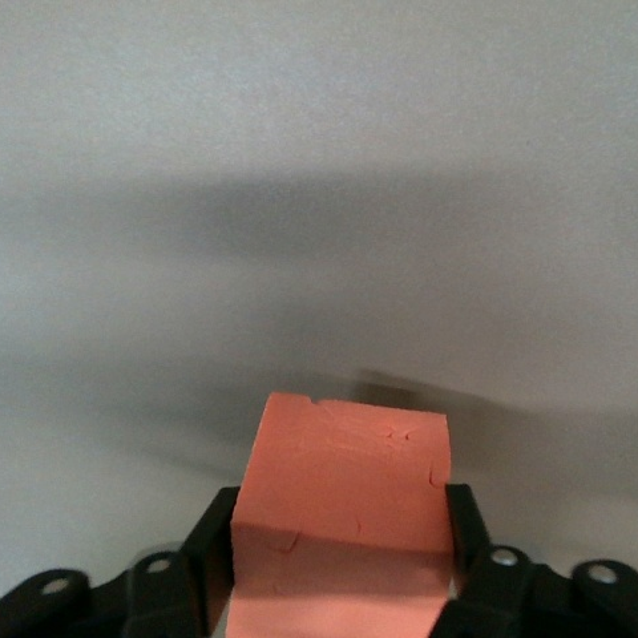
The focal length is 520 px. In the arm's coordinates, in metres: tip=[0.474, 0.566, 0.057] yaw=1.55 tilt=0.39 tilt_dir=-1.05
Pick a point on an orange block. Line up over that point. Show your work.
Orange block: at (342, 538)
Going straight down, the gripper lands at: (345, 508)
Gap right in the image ≈ 0.009 m
Gap up in the image ≈ 0.011 m (measured parallel to the ground, though from here the point appears below the landing spot)
Image right, in the arm's axes = (cos(yaw), sin(yaw)) = (cos(1.55), sin(1.55)) = (0.021, 1.000)
Image up, in the arm's axes = (-sin(yaw), cos(yaw)) = (-1.000, 0.021)
Move = gap right × image right + gap up × image up = 0.009 × (0.021, 1.000) + 0.011 × (-1.000, 0.021) = (-0.011, 0.009) m
Target = tip + move = (0.474, 0.566) + (-0.011, 0.009) = (0.463, 0.575) m
Distance to move = √((-0.011)² + 0.009²) = 0.014 m
Lined up to begin with (within 0.02 m)? 0.014 < 0.02, so yes
